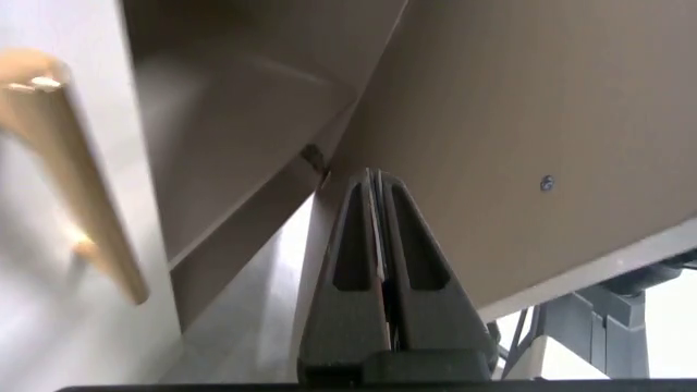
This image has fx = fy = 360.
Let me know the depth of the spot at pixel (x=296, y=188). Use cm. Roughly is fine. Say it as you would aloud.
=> seventy-four centimetres
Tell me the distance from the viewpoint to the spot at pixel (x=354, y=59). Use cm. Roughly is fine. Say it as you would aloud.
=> fifty-eight centimetres
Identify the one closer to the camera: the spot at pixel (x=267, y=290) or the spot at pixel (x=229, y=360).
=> the spot at pixel (x=229, y=360)
